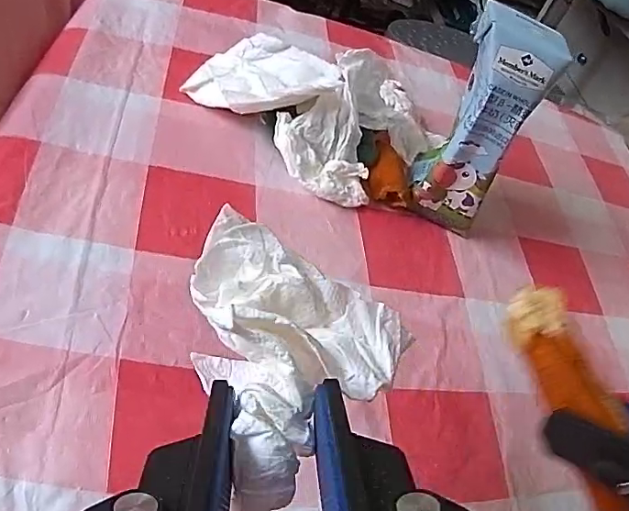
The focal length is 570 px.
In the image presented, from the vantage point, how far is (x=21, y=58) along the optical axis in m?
0.29

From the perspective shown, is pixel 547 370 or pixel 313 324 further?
pixel 547 370

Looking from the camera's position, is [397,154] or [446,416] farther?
[397,154]

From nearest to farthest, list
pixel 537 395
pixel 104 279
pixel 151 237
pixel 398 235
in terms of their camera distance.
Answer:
pixel 104 279
pixel 151 237
pixel 537 395
pixel 398 235

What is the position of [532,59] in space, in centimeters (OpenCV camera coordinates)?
(10.3, -9.1, 24.1)

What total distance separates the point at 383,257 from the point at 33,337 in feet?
0.58

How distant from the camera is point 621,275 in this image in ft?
1.19

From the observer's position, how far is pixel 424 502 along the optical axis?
0.08 m

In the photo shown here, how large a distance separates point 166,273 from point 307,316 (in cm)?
12.5

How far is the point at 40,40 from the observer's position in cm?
30.5

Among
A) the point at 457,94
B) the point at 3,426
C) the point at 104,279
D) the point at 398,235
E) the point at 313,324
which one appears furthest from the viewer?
the point at 457,94

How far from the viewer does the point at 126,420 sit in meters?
0.19

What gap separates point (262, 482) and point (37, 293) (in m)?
0.15

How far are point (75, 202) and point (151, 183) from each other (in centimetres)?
4.0

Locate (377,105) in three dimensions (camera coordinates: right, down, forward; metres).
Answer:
(0.037, -0.085, 0.315)

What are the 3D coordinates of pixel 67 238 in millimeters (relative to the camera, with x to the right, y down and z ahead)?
(-108, -8, 232)

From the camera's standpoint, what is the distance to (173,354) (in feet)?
0.71

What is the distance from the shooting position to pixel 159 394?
0.672 feet

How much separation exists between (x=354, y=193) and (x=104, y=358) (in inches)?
6.30

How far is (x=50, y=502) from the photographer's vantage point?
16.4 cm

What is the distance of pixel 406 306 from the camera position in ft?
0.91

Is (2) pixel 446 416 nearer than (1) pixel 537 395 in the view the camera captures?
Yes
